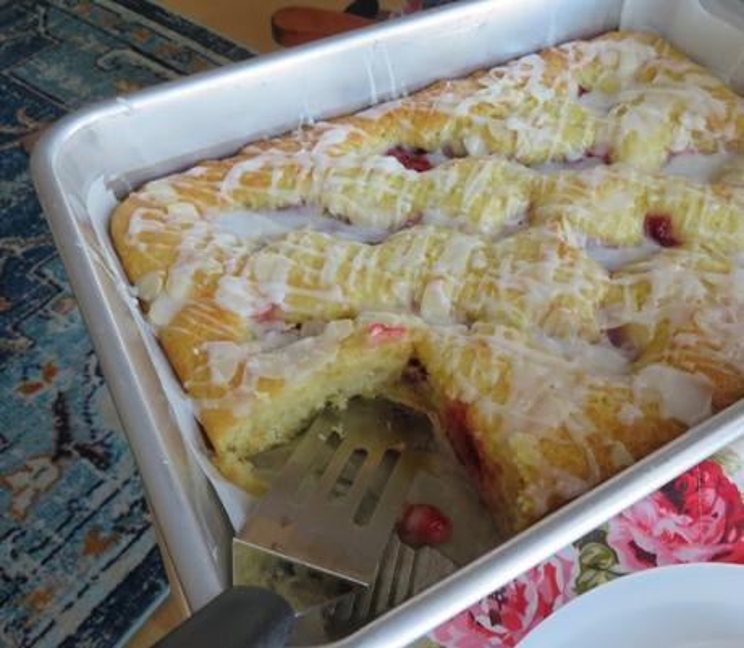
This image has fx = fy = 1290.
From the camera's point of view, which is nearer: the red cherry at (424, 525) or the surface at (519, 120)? the red cherry at (424, 525)
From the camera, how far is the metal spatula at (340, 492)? approx. 51.5 centimeters
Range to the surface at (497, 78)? approx. 65.2 centimeters
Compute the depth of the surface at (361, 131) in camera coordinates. approx. 62.4 centimeters
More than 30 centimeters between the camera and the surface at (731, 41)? yes
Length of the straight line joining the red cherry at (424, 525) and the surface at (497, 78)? approx. 24.8 centimeters
